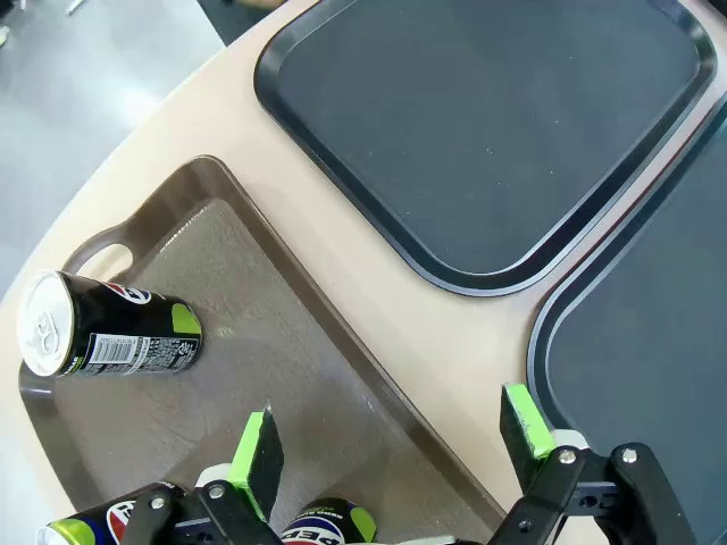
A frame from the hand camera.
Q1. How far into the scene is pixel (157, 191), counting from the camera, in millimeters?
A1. 266 millimeters.

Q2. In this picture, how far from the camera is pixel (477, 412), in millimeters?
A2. 232 millimeters.

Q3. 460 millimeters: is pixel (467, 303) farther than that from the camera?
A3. No.

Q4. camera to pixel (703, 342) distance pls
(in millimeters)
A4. 206 millimeters.

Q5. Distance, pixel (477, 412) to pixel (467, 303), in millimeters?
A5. 66 millimeters.

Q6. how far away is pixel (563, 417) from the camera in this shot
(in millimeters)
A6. 220 millimeters.

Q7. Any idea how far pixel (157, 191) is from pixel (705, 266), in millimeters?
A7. 389 millimeters.

